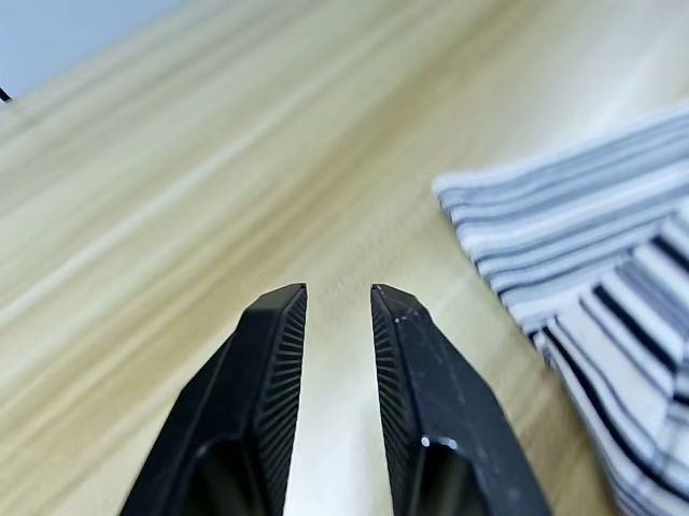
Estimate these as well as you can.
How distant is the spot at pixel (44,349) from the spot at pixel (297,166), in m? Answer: 0.194 m
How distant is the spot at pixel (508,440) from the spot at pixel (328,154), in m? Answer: 0.226 m
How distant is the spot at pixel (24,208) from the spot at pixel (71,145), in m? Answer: 0.103 m
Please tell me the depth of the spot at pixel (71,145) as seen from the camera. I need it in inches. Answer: 14.3 in
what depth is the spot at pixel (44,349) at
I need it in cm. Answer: 18.8 cm
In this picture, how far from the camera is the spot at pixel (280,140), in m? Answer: 0.269 m
